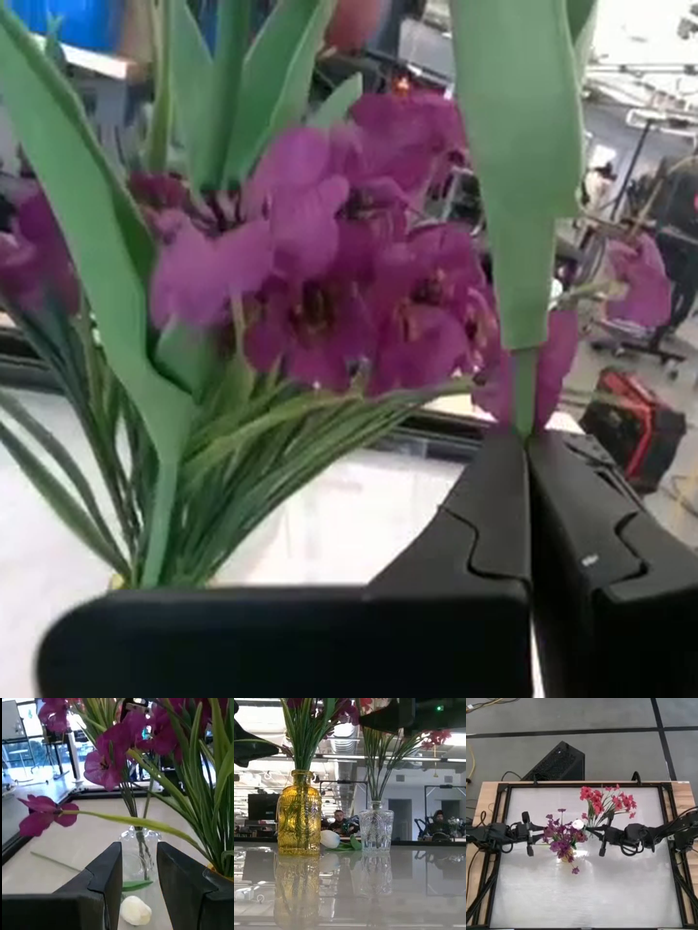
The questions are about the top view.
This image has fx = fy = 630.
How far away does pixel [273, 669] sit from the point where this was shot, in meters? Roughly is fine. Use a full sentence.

In this image, the depth of pixel [273, 669] is roughly 0.04 m.

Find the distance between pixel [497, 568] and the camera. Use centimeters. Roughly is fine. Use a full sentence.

Pixel [497, 568] appears at a camera distance of 6 cm.

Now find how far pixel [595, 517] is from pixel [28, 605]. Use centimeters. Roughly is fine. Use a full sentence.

From pixel [28, 605] to pixel [595, 517] it is 37 cm.

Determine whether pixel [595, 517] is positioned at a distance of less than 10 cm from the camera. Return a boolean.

True

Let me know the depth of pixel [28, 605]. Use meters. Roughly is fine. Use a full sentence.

Pixel [28, 605] appears at a camera distance of 0.36 m.

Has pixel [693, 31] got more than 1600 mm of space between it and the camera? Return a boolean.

True

